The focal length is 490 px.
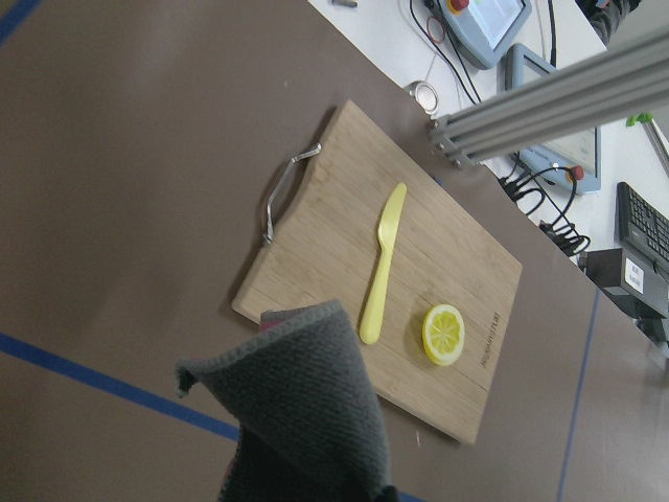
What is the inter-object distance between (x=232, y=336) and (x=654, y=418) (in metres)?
0.833

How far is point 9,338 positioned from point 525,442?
57.8 centimetres

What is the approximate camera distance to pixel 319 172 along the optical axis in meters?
0.447

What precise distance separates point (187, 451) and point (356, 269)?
211 millimetres

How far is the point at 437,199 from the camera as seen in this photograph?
54.4 cm

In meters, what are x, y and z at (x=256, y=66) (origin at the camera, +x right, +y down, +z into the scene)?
(-0.071, -0.169, 0.438)

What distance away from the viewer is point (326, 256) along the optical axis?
443mm

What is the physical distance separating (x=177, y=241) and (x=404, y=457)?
312 mm

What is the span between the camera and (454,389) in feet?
1.730

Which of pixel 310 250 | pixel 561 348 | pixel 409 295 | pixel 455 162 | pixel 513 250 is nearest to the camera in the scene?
pixel 310 250

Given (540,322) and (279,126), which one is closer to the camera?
(279,126)

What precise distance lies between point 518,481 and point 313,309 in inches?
23.33

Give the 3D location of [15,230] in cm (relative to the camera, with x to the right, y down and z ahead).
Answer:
(-20.7, -1.5, 31.4)

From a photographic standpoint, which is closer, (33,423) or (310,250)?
(33,423)

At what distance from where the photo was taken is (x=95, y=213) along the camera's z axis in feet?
1.130

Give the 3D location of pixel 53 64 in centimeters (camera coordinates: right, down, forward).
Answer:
(-19.6, -13.2, 33.8)

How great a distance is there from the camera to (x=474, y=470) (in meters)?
0.555

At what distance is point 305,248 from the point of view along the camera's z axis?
1.410 ft

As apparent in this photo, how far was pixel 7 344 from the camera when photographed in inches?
12.02

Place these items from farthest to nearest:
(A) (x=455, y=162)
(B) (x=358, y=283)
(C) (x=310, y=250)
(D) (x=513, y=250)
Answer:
(D) (x=513, y=250), (A) (x=455, y=162), (B) (x=358, y=283), (C) (x=310, y=250)

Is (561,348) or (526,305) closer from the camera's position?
(526,305)

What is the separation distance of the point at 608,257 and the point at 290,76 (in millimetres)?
774

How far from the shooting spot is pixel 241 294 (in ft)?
1.288
